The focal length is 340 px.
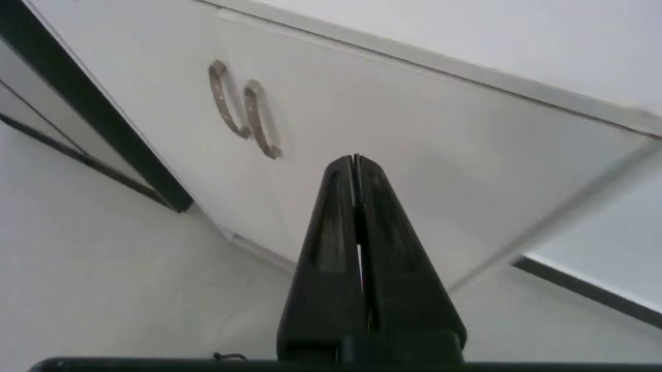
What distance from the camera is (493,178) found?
310 mm

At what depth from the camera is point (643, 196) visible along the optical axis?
1.769 feet

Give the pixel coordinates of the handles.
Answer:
[256,119]

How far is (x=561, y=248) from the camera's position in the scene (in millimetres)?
779

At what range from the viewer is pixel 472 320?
2.886 ft

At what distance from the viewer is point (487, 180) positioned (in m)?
0.32
